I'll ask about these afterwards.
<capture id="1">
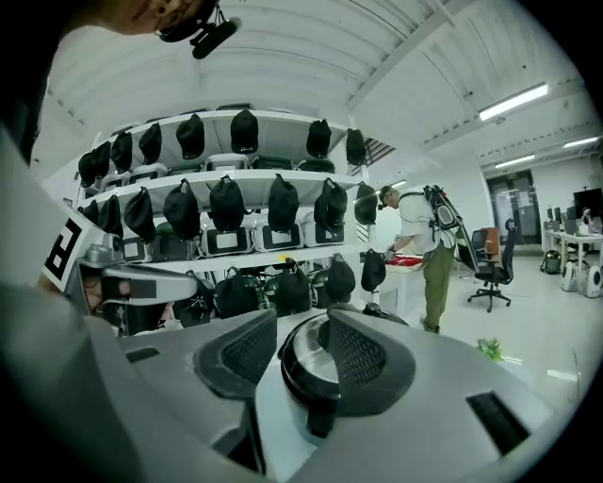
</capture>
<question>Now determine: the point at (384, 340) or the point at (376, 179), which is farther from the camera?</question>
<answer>point at (376, 179)</answer>
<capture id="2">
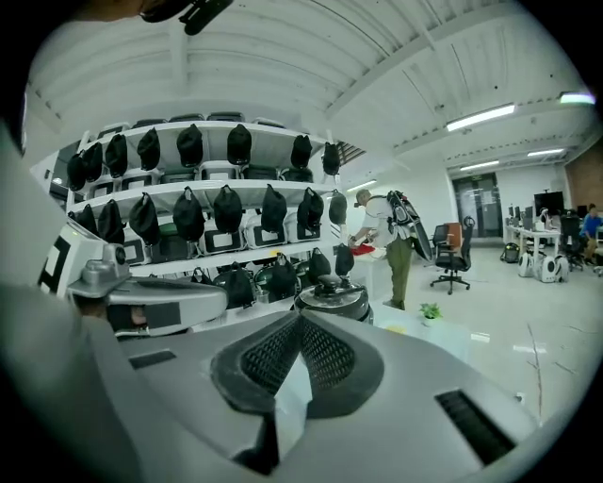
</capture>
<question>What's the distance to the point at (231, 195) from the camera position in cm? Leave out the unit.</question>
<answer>65.3</answer>
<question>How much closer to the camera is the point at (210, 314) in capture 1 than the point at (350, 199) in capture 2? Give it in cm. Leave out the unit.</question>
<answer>441.3</answer>
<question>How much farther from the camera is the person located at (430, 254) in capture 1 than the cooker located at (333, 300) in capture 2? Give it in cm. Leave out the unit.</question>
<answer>53.6</answer>
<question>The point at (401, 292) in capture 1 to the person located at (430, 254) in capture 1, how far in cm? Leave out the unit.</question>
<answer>41.8</answer>
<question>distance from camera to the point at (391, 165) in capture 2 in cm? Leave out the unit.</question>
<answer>345.8</answer>
